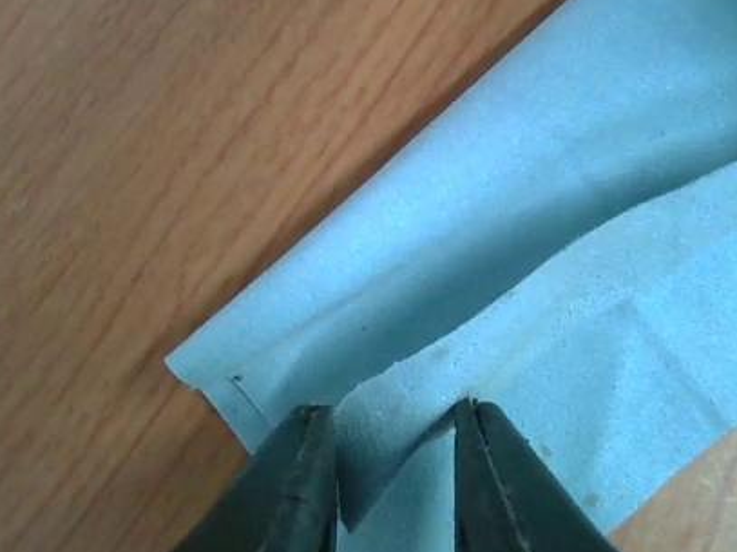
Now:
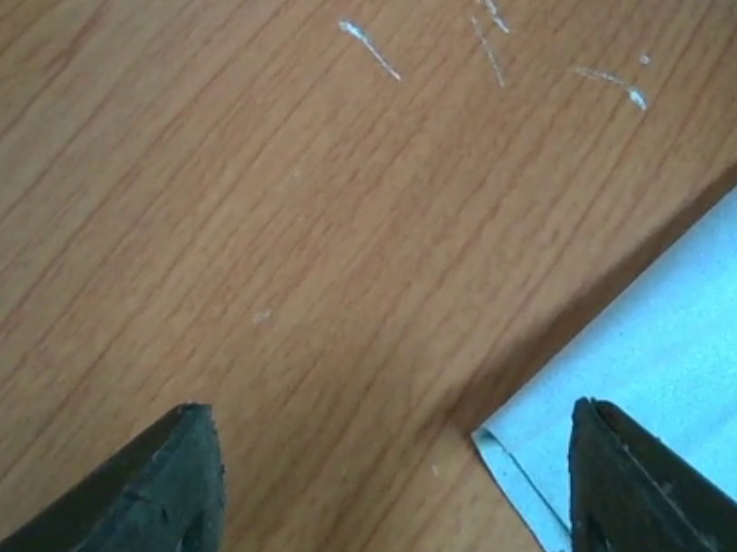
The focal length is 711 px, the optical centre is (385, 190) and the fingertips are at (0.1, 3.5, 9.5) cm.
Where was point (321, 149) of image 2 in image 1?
[89, 11]
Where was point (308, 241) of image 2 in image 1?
[71, 118]
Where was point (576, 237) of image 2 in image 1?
[386, 95]
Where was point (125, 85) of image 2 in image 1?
out of view
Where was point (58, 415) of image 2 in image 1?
out of view
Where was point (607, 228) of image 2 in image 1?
[424, 82]
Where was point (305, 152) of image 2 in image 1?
[70, 17]
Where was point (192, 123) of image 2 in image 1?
out of view
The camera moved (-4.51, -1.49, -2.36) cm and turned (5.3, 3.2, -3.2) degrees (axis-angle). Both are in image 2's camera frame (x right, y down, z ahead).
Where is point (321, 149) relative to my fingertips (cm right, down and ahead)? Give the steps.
Match in image 1: (89, 11)
Lens distortion: small
With the camera's turn undone = (89, 11) rotated by (-5.3, -3.2, 3.2) degrees = (57, 59)
Parallax in x = 57 - 321 = -264 px
Pixels from centre = 57 - 385 = -328 px
Depth = (focal length * move right - pixels from centre * move ahead) / parallax = (711 * (-4.51) - (-328) * (-2.36)) / (-264) = (-3206.61 - 774.08) / (-264) = -3980.69 / (-264) = 15.1 cm
Right of the camera = (x - centre x) * depth / focal length = (321 - 385) * 15.1 / 711 = -1.4 cm
Down from the camera = (y - centre y) * depth / focal length = (149 - 190) * 15.1 / 711 = -0.9 cm
Offset = (right, down, depth) - fingertips = (-1.4, -0.9, 15.1) - (0.1, 3.5, 9.5) = (-1.5, -4.4, 5.6) cm
Between the fingers? no
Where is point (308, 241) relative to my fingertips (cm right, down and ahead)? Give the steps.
Match in image 1: (71, 118)
Lens distortion: small
With the camera's turn undone = (71, 118) rotated by (-5.3, -3.2, 3.2) degrees = (27, 164)
Parallax in x = 27 - 308 = -281 px
Pixels from centre = 27 - 385 = -358 px
Depth = (focal length * move right - pixels from centre * move ahead) / parallax = (711 * (-4.51) - (-358) * (-2.36)) / (-281) = (-3206.61 - 844.88) / (-281) = -4051.49 / (-281) = 14.4 cm
Right of the camera = (x - centre x) * depth / focal length = (308 - 385) * 14.4 / 711 = -1.6 cm
Down from the camera = (y - centre y) * depth / focal length = (241 - 190) * 14.4 / 711 = 1.0 cm
Offset = (right, down, depth) - fingertips = (-1.6, 1.0, 14.4) - (0.1, 3.5, 9.5) = (-1.7, -2.5, 4.9) cm
Between the fingers? no
